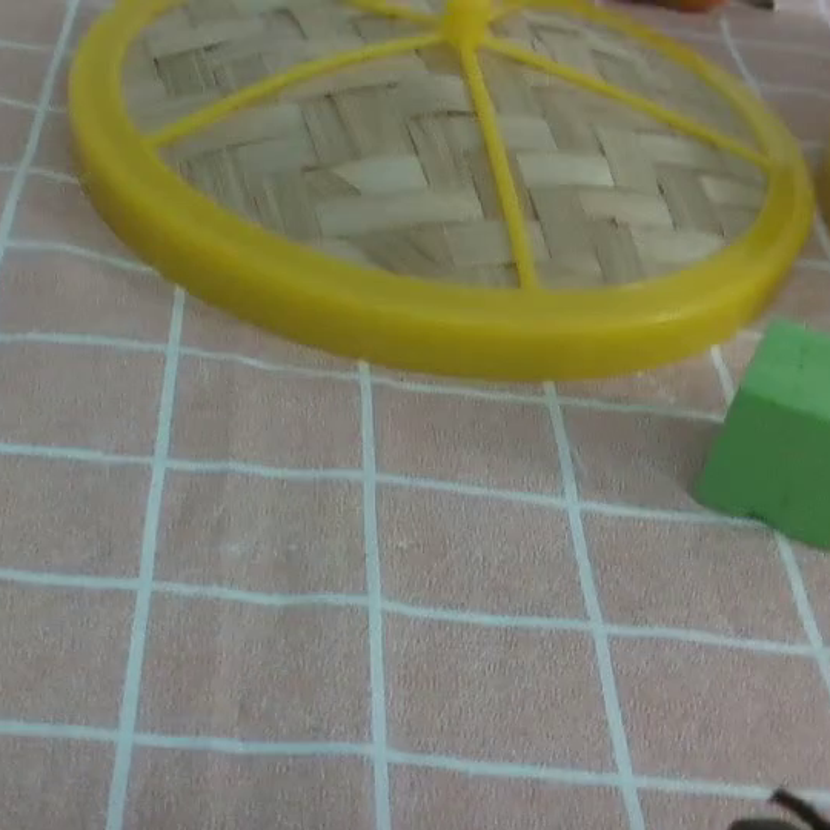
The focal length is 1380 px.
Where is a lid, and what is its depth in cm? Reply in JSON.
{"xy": [440, 186], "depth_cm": 37.0}
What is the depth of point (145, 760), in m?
0.257
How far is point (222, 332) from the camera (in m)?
0.354
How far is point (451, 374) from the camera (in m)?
0.355
